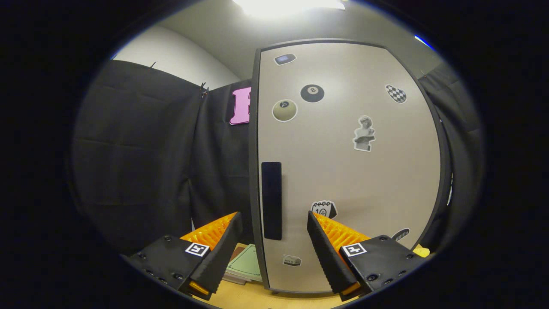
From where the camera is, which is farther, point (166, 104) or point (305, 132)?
point (166, 104)

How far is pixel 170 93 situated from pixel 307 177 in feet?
3.810

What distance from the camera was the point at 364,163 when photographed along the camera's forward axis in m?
0.174

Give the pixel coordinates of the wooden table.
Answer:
[253,298]

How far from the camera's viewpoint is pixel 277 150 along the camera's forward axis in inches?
8.81

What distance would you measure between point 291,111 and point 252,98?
90mm

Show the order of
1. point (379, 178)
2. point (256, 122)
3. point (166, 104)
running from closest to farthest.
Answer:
point (379, 178) → point (256, 122) → point (166, 104)

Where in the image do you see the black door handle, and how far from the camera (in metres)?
(271, 200), 0.194 metres

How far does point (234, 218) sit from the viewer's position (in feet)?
0.423

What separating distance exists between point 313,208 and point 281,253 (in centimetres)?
13.2

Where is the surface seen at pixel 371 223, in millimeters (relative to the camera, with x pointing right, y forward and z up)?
(156, 159, -121)

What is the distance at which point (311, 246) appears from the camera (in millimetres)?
192

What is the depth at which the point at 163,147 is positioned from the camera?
73.6 centimetres

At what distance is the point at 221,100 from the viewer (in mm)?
860

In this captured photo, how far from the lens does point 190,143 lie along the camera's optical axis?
0.819 metres

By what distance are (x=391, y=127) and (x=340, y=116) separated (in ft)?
0.302

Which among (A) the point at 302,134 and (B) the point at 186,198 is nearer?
(A) the point at 302,134

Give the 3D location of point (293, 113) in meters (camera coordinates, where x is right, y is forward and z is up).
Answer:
(0.029, 0.218, 0.083)

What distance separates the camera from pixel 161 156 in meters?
0.730

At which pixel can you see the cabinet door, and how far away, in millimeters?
[347, 171], 183 millimeters
